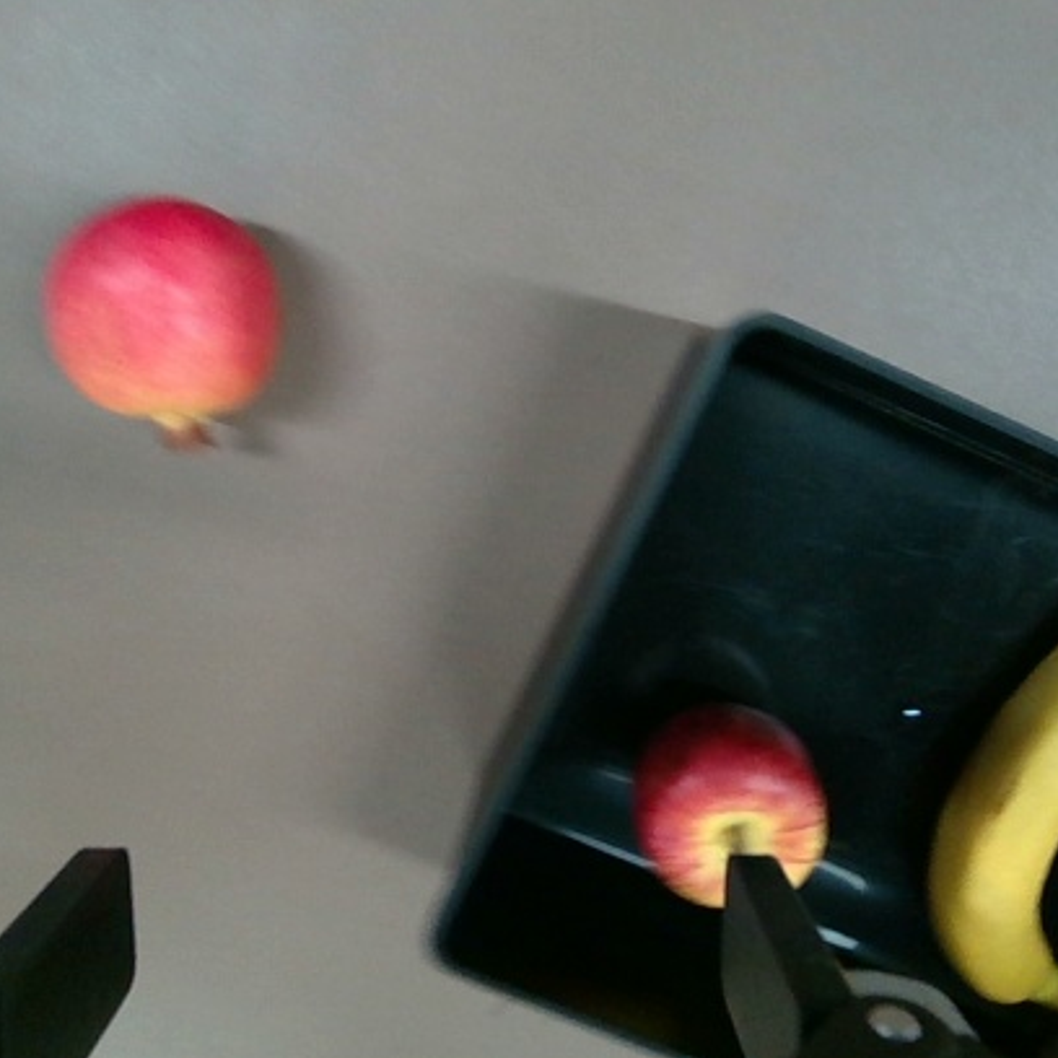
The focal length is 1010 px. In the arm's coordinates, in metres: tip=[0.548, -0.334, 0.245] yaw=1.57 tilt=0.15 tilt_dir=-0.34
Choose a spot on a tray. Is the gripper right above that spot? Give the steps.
Tray: at (849, 553)
Going straight down, the gripper lands at: (495, 541)
Offset right in the image ≈ 0.140 m
Offset up in the image ≈ -0.005 m
Image right, in the arm's axes = (cos(yaw), sin(yaw)) = (cos(1.57), sin(1.57)) = (0.001, 1.000)
Image up, in the arm's axes = (-sin(yaw), cos(yaw)) = (-1.000, 0.001)
Move = offset right × image right + offset up × image up = 0.140 × (0.001, 1.000) + (-0.005) × (-1.000, 0.001) = (0.005, 0.140) m
Goal = tip + move = (0.548, -0.334) + (0.005, 0.140) = (0.553, -0.194) m
Distance to move = √(0.005² + 0.140²) = 0.140 m
Lined up (within 0.02 m)? 0.140 ≥ 0.02, so no
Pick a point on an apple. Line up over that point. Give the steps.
Apple: at (727, 787)
Going straight down, the gripper lands at: (495, 541)
Offset right in the image ≈ 0.084 m
Offset up in the image ≈ -0.074 m
Image right, in the arm's axes = (cos(yaw), sin(yaw)) = (cos(1.57), sin(1.57)) = (0.001, 1.000)
Image up, in the arm's axes = (-sin(yaw), cos(yaw)) = (-1.000, 0.001)
Move = offset right × image right + offset up × image up = 0.084 × (0.001, 1.000) + (-0.074) × (-1.000, 0.001) = (0.074, 0.084) m
Goal = tip + move = (0.548, -0.334) + (0.074, 0.084) = (0.622, -0.250) m
Distance to move = √(0.074² + 0.084²) = 0.112 m
Lined up before moving (within 0.02 m)? 0.112 ≥ 0.02, so no
